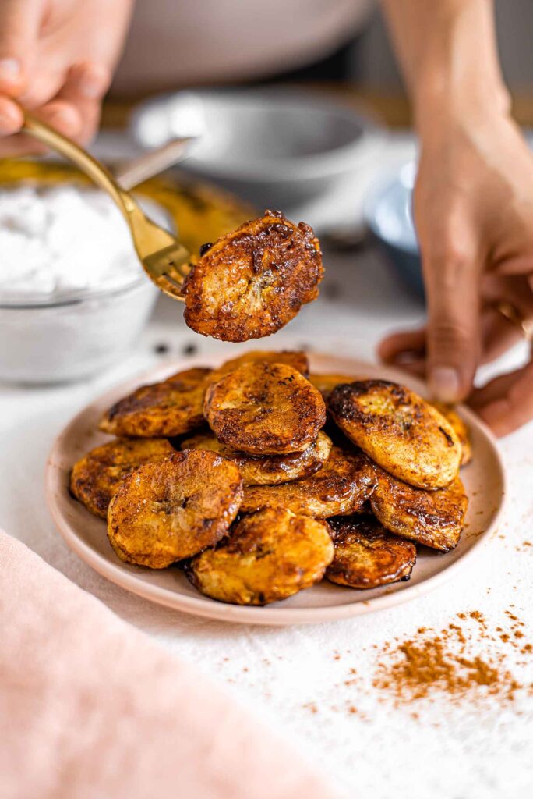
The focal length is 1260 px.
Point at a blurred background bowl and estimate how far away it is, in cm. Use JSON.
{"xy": [262, 140], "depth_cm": 84.8}
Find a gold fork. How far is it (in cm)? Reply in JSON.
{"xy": [140, 227], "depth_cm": 52.4}
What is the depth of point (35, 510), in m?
0.525
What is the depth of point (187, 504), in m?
0.449
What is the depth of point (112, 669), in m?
0.417
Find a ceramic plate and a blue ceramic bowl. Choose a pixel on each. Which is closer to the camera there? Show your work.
Ceramic plate: pixel (304, 601), depth ≈ 44.5 cm
Blue ceramic bowl: pixel (397, 223), depth ≈ 72.4 cm
Compare the depths: 44.5 < 72.4
Closer: ceramic plate
